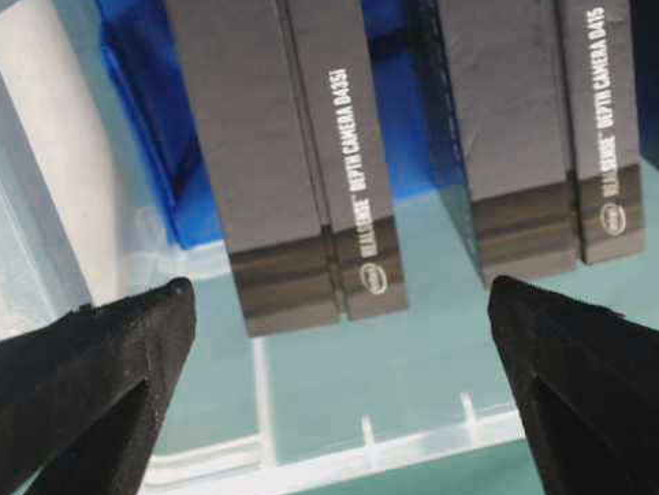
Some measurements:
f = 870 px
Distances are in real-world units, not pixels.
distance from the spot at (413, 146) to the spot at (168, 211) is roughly 10.2 centimeters
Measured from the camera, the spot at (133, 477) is 14.1 centimeters away.
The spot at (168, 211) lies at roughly 34.6 centimeters from the camera.
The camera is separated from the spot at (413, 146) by 35.5 centimeters.
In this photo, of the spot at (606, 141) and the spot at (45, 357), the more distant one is the spot at (606, 141).
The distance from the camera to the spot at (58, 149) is 24.7 centimeters.
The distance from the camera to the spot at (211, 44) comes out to 24.5 centimeters.
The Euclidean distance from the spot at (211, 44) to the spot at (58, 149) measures 5.3 centimeters.
